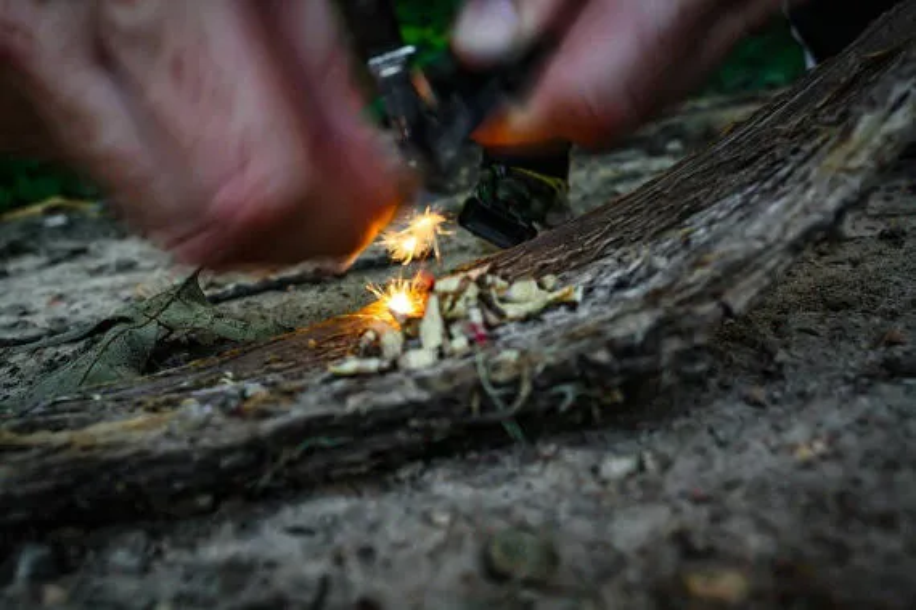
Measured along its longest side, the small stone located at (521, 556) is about two centimetres.
